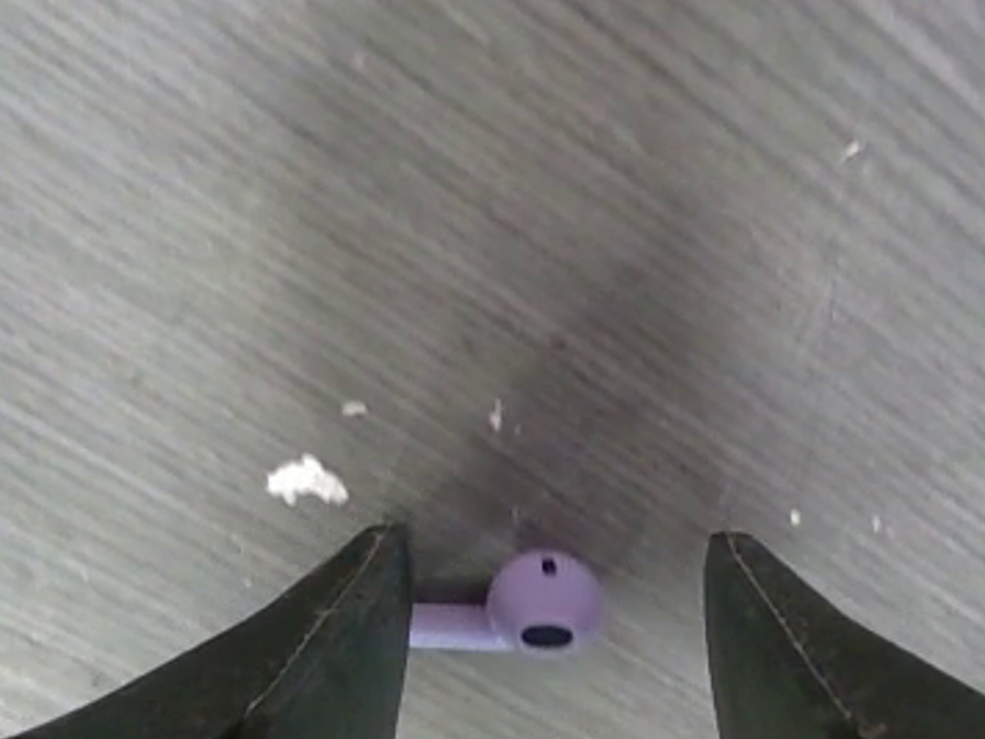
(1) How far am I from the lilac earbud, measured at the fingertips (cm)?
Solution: 0.8 centimetres.
